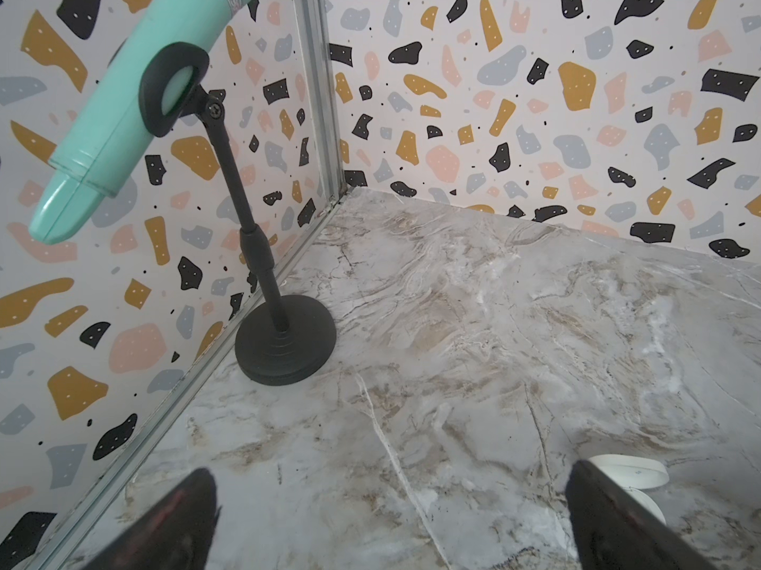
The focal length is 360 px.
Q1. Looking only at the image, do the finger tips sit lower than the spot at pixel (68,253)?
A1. Yes.

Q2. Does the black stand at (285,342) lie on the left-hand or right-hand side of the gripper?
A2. Left, as far as I can tell.

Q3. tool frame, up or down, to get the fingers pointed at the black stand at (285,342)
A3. You'd move down.

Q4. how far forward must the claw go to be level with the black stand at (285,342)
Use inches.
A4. Estimated 10.3 inches.

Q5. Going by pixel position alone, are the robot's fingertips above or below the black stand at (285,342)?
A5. In the photo, the robot's fingertips are below the black stand at (285,342).

